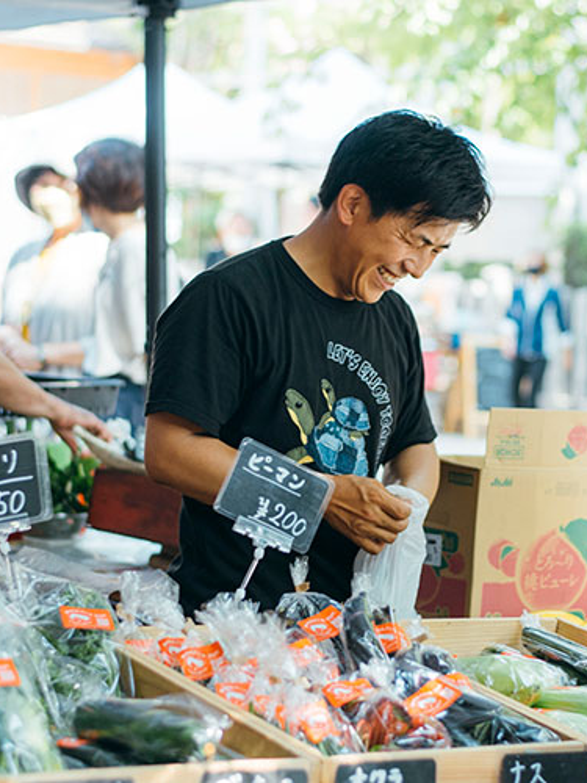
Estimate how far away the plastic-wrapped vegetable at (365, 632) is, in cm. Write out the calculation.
Endpoints: (348, 599), (371, 665)
Real size: about 11.9 cm
Size in the image = sqrt((371 - 348)^2 + (665 - 599)^2) = 70 px
Focal length: about 1280 px
Depth = focal length * real size / size in the image = 1280 * 11.9 / 70 = 217.6 cm
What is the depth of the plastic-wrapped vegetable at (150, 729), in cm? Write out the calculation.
Endpoints: (72, 729), (231, 723)
Real size: about 22.5 cm
Size in the image = sqrt((231 - 72)^2 + (729 - 723)^2) = 159 px
Depth = focal length * real size / size in the image = 1280 * 22.5 / 159 = 181.1 cm
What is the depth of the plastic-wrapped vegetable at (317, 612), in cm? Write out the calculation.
Endpoints: (295, 557), (349, 671)
Real size: about 22.1 cm
Size in the image = sqrt((349 - 295)^2 + (671 - 557)^2) = 126 px
Depth = focal length * real size / size in the image = 1280 * 22.1 / 126 = 224.5 cm
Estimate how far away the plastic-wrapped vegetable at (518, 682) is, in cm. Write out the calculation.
Endpoints: (456, 662), (568, 682)
Real size: about 21.1 cm
Size in the image = sqrt((568 - 456)^2 + (682 - 662)^2) = 114 px
Depth = focal length * real size / size in the image = 1280 * 21.1 / 114 = 236.9 cm
